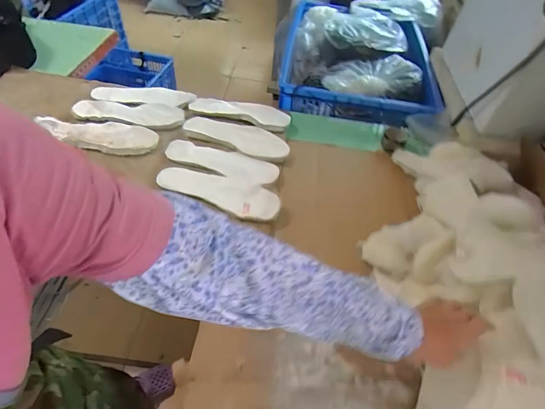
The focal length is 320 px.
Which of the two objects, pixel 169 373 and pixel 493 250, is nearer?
pixel 493 250

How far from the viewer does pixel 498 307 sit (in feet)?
1.589

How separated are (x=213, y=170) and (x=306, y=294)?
479 mm

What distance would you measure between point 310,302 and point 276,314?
0.118ft

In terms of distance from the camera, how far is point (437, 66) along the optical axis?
1.098 metres

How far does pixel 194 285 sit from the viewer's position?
258mm

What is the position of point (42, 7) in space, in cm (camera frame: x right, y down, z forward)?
(-121.4, -103.8, 169.7)

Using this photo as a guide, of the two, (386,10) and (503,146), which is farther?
(386,10)

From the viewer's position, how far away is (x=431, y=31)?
126.5 centimetres

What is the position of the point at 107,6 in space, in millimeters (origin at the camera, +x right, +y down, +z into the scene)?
(-905, -1091, 1769)

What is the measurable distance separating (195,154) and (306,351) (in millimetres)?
503

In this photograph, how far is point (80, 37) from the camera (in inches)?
45.02

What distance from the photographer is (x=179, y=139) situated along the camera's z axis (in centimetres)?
79.5

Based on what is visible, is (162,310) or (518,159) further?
(518,159)

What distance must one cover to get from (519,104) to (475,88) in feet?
1.321

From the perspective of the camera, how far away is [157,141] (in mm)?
784

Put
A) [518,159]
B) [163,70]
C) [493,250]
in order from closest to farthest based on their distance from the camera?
[493,250]
[518,159]
[163,70]

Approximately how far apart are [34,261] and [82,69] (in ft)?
3.795

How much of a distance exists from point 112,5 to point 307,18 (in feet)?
4.276

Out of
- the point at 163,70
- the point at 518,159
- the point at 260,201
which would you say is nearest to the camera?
the point at 260,201

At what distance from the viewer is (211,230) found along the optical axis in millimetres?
279

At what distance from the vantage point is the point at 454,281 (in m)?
0.517

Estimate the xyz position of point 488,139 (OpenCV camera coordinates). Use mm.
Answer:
(530, -158, 788)
